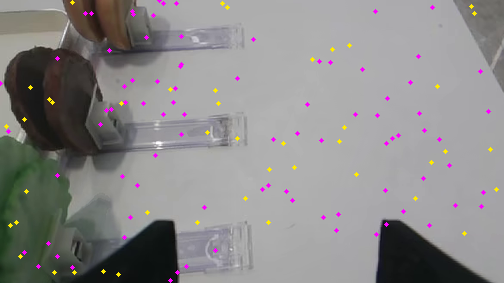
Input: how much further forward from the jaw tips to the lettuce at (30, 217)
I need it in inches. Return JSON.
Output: {"answer_in": 4.1}
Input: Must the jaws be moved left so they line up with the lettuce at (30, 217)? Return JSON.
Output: {"answer": true}
